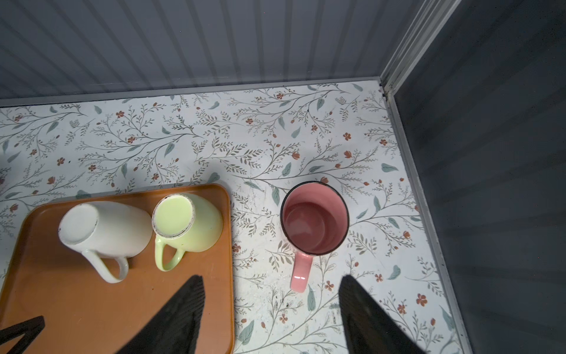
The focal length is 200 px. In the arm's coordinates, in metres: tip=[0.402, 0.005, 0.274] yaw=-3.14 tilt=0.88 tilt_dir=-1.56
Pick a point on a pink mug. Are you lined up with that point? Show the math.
Pink mug: pixel (315, 219)
Going straight down, the gripper lands at: (276, 274)
Gap right in the image ≈ 0.068 m
Gap up in the image ≈ 0.084 m
Image right, in the arm's axes = (cos(yaw), sin(yaw)) = (cos(-3.14), sin(-3.14)) = (-1.000, -0.002)
Image up, in the arm's axes = (-sin(yaw), cos(yaw)) = (0.002, -1.000)
Move = gap right × image right + gap up × image up = 0.068 × (-1.000, -0.002) + 0.084 × (0.002, -1.000) = (-0.068, -0.084) m
Target = tip + move = (0.402, 0.005) + (-0.068, -0.084) = (0.334, -0.079) m
Length of the move = √((-0.068)² + (-0.084)²) = 0.108 m
Lined up (within 0.02 m)? 0.108 ≥ 0.02, so no
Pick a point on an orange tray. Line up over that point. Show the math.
Orange tray: pixel (95, 314)
Going straight down, the gripper lands at: (276, 274)
Gap right in the image ≈ -0.290 m
Gap up in the image ≈ -0.058 m
Image right, in the arm's axes = (cos(yaw), sin(yaw)) = (cos(-3.14), sin(-3.14)) = (-1.000, -0.002)
Image up, in the arm's axes = (-sin(yaw), cos(yaw)) = (0.002, -1.000)
Move = gap right × image right + gap up × image up = -0.290 × (-1.000, -0.002) + (-0.058) × (0.002, -1.000) = (0.290, 0.059) m
Target = tip + move = (0.402, 0.005) + (0.290, 0.059) = (0.692, 0.064) m
Length of the move = √(0.290² + 0.059²) = 0.296 m
Lined up already (within 0.02 m)? 0.296 ≥ 0.02, so no
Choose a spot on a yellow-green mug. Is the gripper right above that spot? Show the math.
Yellow-green mug: pixel (187, 224)
Going straight down, the gripper lands at: (276, 274)
Gap right in the image ≈ -0.118 m
Gap up in the image ≈ 0.056 m
Image right, in the arm's axes = (cos(yaw), sin(yaw)) = (cos(-3.14), sin(-3.14)) = (-1.000, -0.002)
Image up, in the arm's axes = (-sin(yaw), cos(yaw)) = (0.002, -1.000)
Move = gap right × image right + gap up × image up = -0.118 × (-1.000, -0.002) + 0.056 × (0.002, -1.000) = (0.118, -0.056) m
Target = tip + move = (0.402, 0.005) + (0.118, -0.056) = (0.520, -0.051) m
Length of the move = √(0.118² + (-0.056)²) = 0.131 m
Lined up (within 0.02 m)? 0.131 ≥ 0.02, so no
